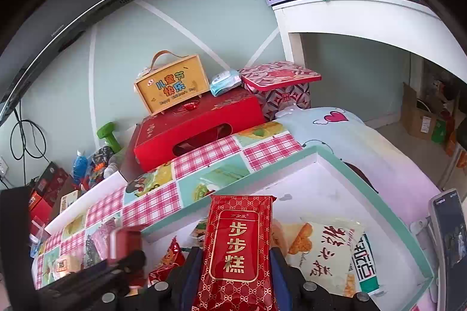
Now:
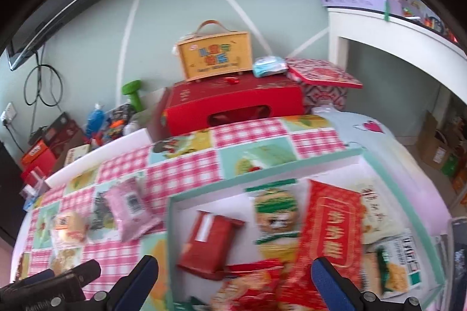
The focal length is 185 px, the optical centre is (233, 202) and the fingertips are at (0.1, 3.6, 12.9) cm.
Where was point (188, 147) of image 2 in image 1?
[153, 183]
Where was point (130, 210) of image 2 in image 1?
[111, 249]
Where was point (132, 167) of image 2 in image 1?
[111, 209]
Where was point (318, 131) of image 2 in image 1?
[272, 139]
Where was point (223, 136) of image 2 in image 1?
[182, 166]
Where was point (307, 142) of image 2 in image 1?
[261, 153]
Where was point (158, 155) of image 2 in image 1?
[130, 194]
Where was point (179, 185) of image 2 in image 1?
[148, 220]
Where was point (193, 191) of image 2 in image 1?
[157, 223]
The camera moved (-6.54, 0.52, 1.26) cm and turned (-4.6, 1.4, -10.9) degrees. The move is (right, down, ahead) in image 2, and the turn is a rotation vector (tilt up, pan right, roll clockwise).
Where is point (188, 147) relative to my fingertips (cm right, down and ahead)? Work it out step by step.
Match in image 1: (153, 183)
Lens distortion: too large to triangulate
Estimated depth ≈ 29.5 cm
Right of the camera ≈ -7.5 cm
Down from the camera ≈ -9.3 cm
Offset = (right, down, depth) - fingertips = (-7.5, -9.3, 29.5) - (0.1, 3.6, 12.9) = (-7.6, -12.9, 16.6) cm
Between the fingers? no
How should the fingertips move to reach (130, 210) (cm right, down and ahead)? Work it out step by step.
Match in image 1: (111, 249)
Lens distortion: too large to triangulate
Estimated depth ≈ 21.2 cm
Right of the camera ≈ -13.2 cm
Down from the camera ≈ 1.0 cm
Offset = (right, down, depth) - fingertips = (-13.2, 1.0, 21.2) - (0.1, 3.6, 12.9) = (-13.3, -2.6, 8.3) cm
Between the fingers? no
